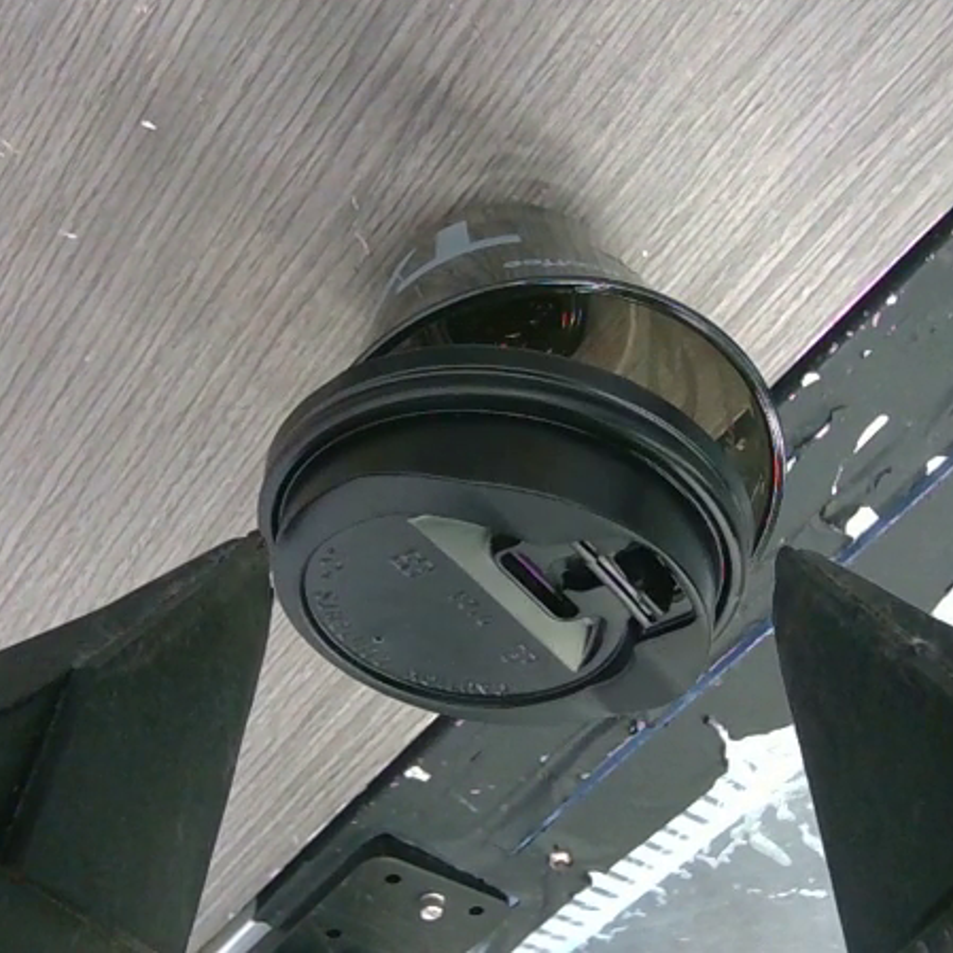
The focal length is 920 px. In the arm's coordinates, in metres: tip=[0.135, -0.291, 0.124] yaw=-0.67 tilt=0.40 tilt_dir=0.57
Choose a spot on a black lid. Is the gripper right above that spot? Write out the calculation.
Black lid: pixel (506, 516)
Where the gripper would land: (518, 555)
Error right in the picture: about -0.002 m
Error up in the picture: about 0.011 m
Picture right, in the arm's axes = (cos(yaw), sin(yaw)) = (cos(-0.67), sin(-0.67)) = (0.784, -0.621)
Picture up, in the arm's axes = (-sin(yaw), cos(yaw)) = (0.621, 0.784)
Move = error right * picture right + error up * picture up = -0.002 * (0.784, -0.621) + 0.011 * (0.621, 0.784) = (0.005, 0.010) m
Target = tip + move = (0.135, -0.291) + (0.005, 0.010) = (0.140, -0.281) m
Length of the move = sqrt(0.005^2 + 0.010^2) = 0.011 m
Lined up (within 0.02 m)? 0.011 < 0.02, so yes
